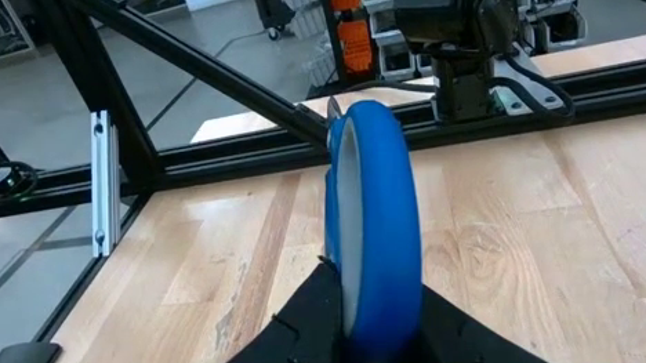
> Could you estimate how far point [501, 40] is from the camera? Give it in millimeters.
393 millimeters
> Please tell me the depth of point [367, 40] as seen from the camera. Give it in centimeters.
229.3 centimeters
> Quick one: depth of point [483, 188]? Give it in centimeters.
37.9 centimeters
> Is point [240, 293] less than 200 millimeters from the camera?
no
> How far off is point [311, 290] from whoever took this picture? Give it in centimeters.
8.7 centimeters
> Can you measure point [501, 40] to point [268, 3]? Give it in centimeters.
357.9 centimeters
